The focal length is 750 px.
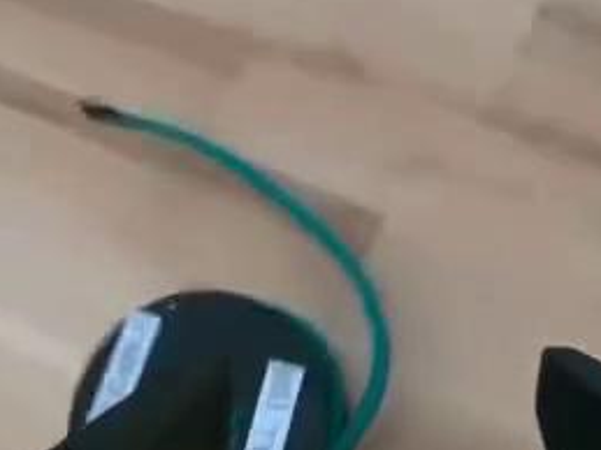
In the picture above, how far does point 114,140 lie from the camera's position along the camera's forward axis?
0.864 feet

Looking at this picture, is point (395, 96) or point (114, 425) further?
point (395, 96)

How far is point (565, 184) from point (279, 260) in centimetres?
8.8

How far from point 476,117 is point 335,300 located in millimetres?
72

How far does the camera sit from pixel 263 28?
26.5 cm

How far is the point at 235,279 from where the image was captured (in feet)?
0.763

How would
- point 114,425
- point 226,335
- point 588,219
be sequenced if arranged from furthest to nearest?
point 588,219
point 226,335
point 114,425

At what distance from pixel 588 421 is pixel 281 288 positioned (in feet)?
0.475

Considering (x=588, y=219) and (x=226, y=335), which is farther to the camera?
(x=588, y=219)

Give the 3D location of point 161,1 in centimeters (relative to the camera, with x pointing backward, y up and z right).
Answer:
(-28.1, 8.2, -5.1)

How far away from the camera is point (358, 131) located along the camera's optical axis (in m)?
0.241

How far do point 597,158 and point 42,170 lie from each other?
183 mm

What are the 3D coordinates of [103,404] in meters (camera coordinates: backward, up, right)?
(-0.192, -0.046, -0.050)

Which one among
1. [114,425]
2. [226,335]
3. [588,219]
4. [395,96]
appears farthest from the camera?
[395,96]

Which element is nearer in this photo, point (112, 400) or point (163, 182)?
point (112, 400)

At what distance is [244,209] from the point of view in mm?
241

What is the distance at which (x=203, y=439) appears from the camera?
83mm

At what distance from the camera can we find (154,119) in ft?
0.860

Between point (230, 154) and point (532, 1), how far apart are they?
0.110 meters

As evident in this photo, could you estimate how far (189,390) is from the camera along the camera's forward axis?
8.5 cm

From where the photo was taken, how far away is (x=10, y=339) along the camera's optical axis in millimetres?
244

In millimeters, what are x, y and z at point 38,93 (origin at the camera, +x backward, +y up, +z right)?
(-279, 48, -96)

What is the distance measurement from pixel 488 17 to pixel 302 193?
8.4 cm
